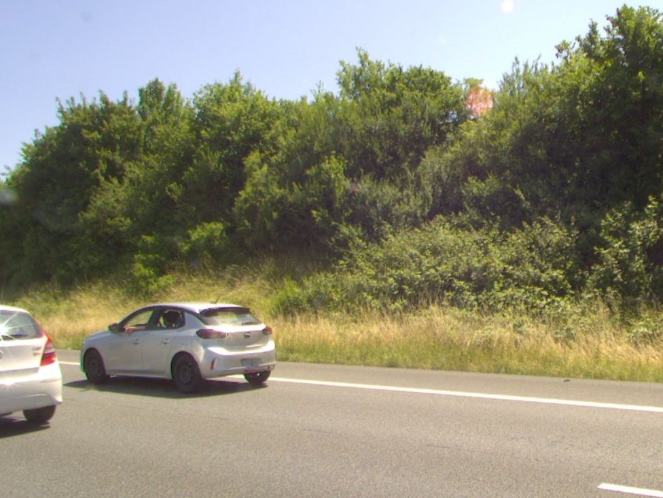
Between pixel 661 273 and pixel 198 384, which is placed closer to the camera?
pixel 198 384

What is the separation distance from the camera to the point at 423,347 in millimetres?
15686

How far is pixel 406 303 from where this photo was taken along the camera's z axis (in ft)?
64.4

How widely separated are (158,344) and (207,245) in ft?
67.0

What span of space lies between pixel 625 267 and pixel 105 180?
1081 inches

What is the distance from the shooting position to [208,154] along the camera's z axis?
119ft

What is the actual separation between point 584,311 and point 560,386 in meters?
6.18

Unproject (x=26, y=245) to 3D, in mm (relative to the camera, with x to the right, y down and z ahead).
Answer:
(-15409, -73, 36675)

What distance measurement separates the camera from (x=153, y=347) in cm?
1164

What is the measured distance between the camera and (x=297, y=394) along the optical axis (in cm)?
1068

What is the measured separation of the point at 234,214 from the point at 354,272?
10446 mm

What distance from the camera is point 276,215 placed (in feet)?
94.5

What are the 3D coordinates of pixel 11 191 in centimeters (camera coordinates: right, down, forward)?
(-1822, -308, 4160)

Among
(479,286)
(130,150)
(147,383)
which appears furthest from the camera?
(130,150)

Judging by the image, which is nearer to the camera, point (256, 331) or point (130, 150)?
point (256, 331)

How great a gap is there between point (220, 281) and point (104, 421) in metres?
20.3

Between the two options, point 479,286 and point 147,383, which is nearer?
point 147,383

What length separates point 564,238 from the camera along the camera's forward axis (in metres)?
18.7

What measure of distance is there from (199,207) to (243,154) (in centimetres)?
339

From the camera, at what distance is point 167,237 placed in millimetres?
32509

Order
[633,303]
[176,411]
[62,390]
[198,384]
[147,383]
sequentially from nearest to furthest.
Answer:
1. [62,390]
2. [176,411]
3. [198,384]
4. [147,383]
5. [633,303]

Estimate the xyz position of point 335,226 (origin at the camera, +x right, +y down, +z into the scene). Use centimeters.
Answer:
(21, -84, 2730)

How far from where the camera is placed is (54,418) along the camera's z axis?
859 cm
